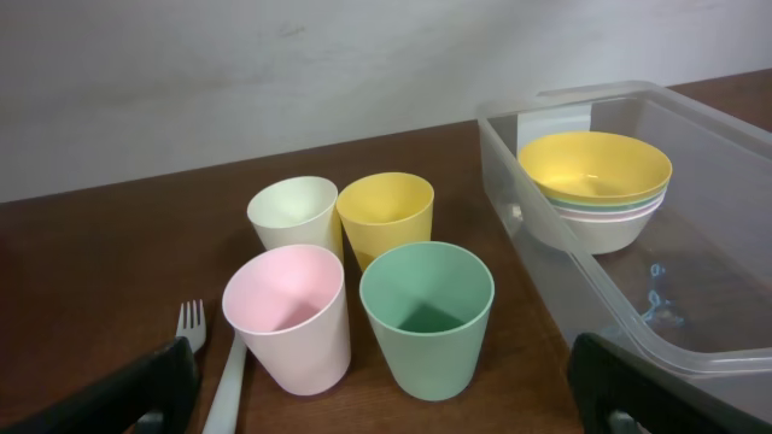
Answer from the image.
Query: To set a cup at the far left of the pair in the image, next to which object should it go, the teal cup near (427, 281) or the pink cup near (285, 311)?
Result: the pink cup
Query: In a frame centered on the pink cup near (285, 311) with image x pointing right, is the x coordinate of the teal cup near (427, 281) negative or positive?
Result: positive
